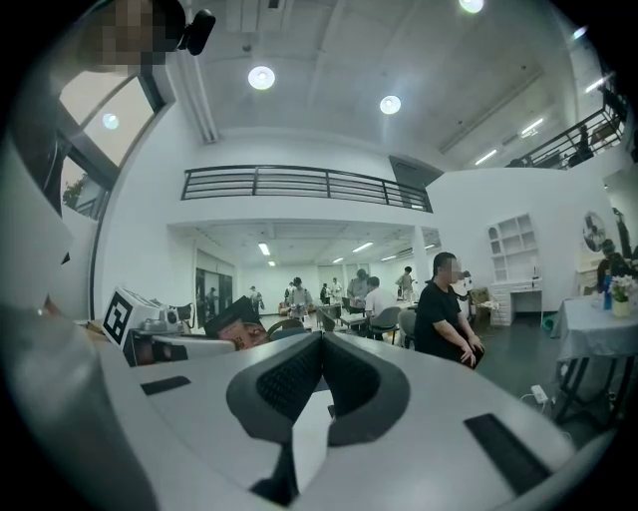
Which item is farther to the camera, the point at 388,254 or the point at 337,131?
the point at 388,254

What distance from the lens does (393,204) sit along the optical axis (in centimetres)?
387.2

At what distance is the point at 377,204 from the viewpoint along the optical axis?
3322 millimetres

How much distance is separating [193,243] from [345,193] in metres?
4.180

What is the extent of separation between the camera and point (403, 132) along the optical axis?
154.94 inches

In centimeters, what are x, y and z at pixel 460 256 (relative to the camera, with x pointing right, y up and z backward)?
(365.1, 1.6, -309.1)

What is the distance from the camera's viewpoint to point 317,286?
6913mm

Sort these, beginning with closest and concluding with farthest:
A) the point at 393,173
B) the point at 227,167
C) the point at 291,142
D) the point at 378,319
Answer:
the point at 378,319
the point at 227,167
the point at 291,142
the point at 393,173

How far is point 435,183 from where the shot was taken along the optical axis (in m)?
3.698

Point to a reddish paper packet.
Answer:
(244, 335)

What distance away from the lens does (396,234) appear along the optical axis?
15.930 feet

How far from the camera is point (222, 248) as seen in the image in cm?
501.2

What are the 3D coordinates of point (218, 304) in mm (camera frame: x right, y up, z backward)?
(-4002, -1868, -5146)

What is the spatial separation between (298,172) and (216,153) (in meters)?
2.342

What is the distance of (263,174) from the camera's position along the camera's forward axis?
2.998 m

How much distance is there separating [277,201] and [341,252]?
13.202 ft

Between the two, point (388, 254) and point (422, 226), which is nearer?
point (422, 226)

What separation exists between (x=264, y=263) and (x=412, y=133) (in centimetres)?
799.5
